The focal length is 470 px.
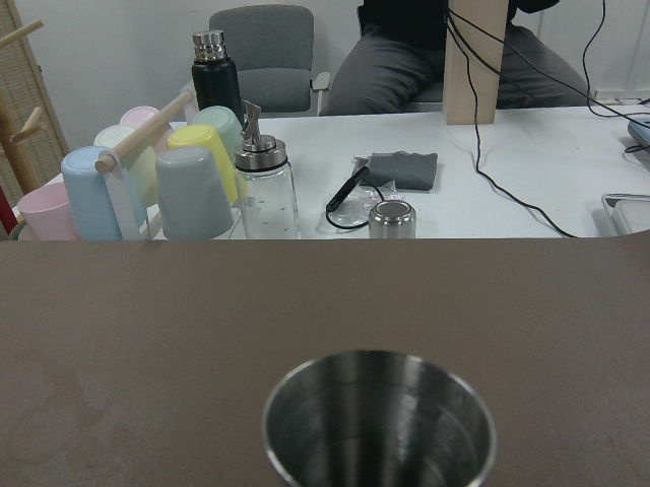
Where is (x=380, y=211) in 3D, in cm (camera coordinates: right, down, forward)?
(6.6, -4.2, 56.7)

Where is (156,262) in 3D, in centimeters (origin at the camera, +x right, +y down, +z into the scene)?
(-14.8, 1.4, 41.3)

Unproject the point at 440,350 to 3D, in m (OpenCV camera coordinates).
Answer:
(0.074, 0.067, 0.305)

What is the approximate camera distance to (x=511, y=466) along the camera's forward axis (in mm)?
236

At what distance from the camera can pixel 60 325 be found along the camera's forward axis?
0.351m

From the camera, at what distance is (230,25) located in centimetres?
193.5

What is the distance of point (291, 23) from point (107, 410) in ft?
6.270

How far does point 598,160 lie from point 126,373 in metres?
0.772

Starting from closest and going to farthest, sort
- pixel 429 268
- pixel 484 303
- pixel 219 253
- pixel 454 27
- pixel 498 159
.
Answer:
pixel 484 303, pixel 429 268, pixel 219 253, pixel 498 159, pixel 454 27

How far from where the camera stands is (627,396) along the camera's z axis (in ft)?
0.871

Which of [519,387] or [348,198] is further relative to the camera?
[348,198]

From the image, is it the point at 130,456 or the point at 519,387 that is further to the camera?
the point at 519,387

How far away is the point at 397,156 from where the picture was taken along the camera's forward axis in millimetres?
782

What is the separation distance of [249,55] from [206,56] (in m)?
1.380

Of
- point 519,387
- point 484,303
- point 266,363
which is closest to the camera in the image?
point 519,387

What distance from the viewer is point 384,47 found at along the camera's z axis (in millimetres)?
1184

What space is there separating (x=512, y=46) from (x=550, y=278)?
3.162ft

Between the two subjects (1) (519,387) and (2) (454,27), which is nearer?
(1) (519,387)

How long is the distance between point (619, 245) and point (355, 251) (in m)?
0.215

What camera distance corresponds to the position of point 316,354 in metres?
0.309

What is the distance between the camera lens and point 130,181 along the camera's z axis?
501 mm

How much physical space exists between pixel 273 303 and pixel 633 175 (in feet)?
2.116

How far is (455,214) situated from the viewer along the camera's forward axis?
0.655 metres
